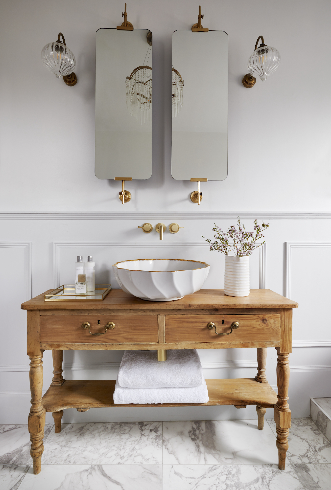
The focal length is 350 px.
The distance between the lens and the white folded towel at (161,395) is 1.48m.
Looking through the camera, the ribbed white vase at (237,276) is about 1.58m away.
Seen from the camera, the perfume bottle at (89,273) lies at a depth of 1.61m.
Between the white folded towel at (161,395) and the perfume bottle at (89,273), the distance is 0.62m.
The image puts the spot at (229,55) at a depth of 1.80m.
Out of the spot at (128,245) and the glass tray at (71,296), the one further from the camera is the spot at (128,245).
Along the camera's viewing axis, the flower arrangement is 1.70m out.
